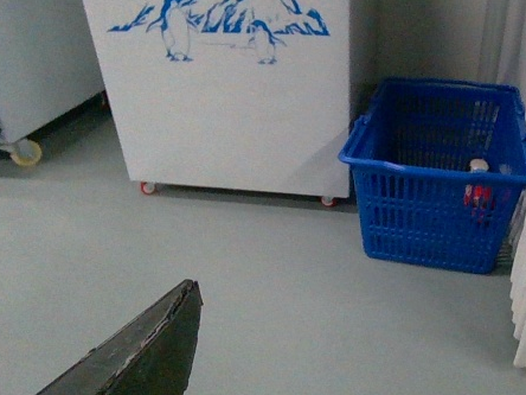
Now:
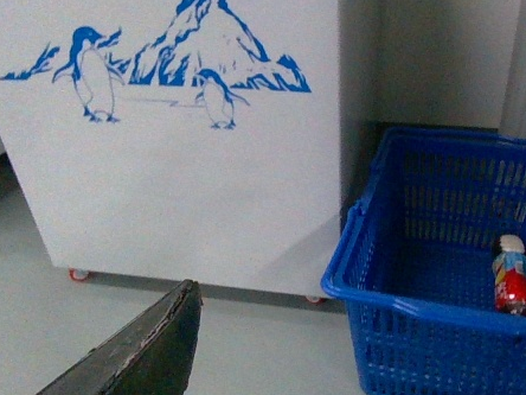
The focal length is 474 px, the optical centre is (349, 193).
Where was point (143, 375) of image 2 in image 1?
on the gripper
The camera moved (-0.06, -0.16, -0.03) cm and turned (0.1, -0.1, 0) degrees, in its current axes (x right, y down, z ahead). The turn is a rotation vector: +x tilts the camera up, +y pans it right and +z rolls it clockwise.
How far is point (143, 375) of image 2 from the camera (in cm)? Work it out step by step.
Match in image 1: it moves with the camera, so can't triangulate
Depth ≈ 7.8 cm
